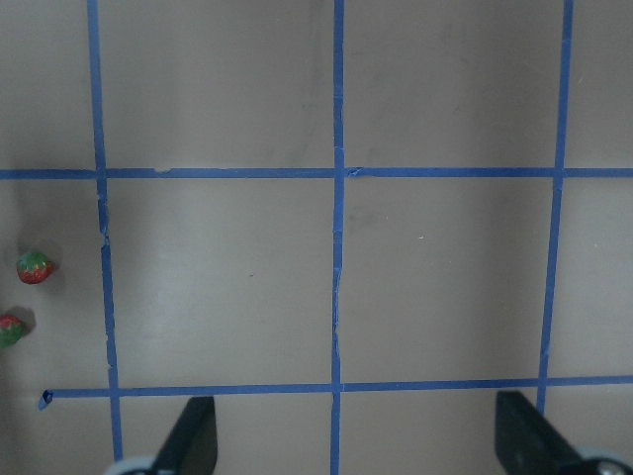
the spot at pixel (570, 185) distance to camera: 0.50 m
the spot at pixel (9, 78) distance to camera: 0.45 m
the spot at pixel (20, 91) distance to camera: 0.45 m
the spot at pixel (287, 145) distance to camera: 0.48 m
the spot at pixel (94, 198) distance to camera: 0.47 m
